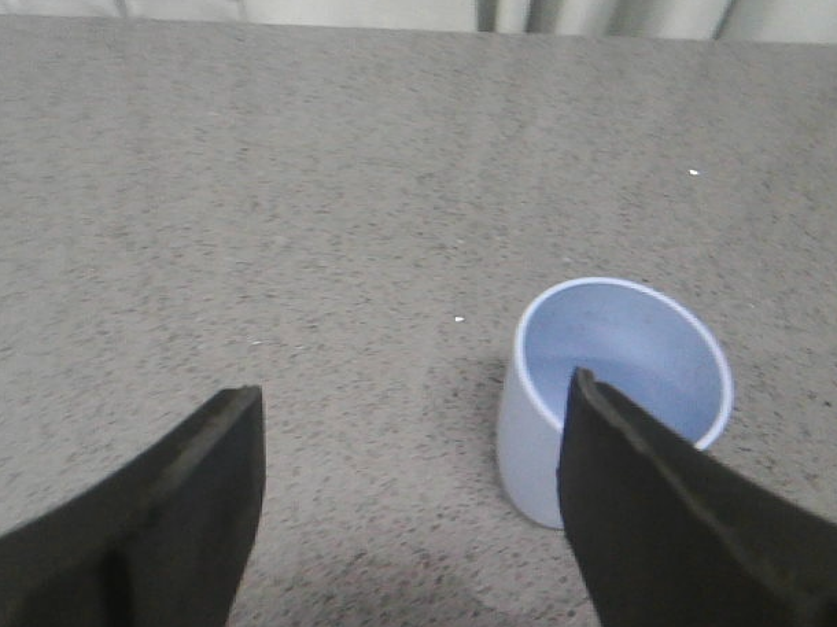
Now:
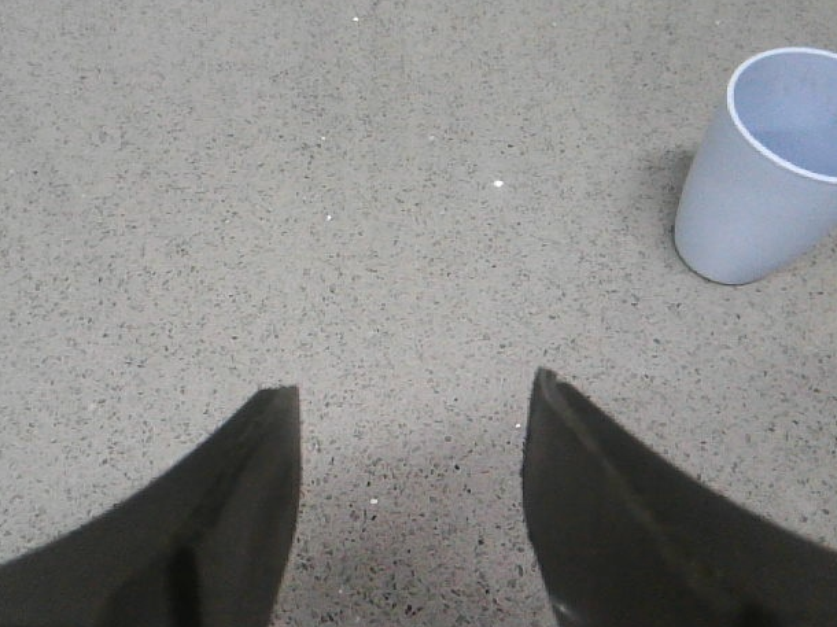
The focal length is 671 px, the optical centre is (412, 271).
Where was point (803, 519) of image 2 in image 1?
out of view
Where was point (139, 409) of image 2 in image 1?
hidden
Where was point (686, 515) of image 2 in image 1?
on the gripper
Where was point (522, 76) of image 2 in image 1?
[658, 214]
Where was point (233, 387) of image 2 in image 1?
[350, 476]
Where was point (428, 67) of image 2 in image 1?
[567, 191]
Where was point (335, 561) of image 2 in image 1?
out of view
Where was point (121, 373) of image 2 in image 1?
hidden
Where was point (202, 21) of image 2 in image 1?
[356, 115]
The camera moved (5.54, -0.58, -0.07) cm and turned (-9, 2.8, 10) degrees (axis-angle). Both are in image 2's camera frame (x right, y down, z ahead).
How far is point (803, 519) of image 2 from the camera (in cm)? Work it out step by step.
Same point in image 1: out of view, so can't triangulate
Depth ≈ 30.2 cm
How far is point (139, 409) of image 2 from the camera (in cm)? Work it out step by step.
Same point in image 1: hidden, so can't triangulate
Depth ≈ 32.5 cm
